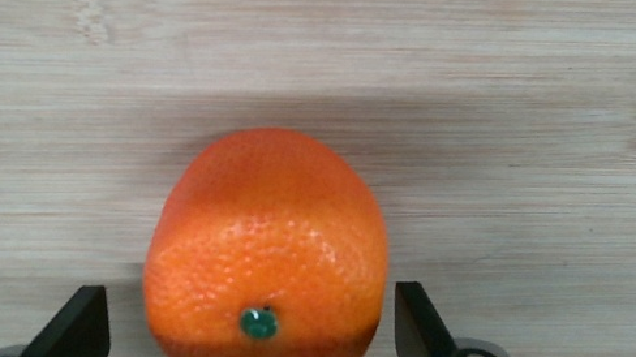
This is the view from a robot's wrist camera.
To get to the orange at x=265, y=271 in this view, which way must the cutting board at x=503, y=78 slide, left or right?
Left
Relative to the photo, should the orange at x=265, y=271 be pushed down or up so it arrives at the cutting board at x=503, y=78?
Up
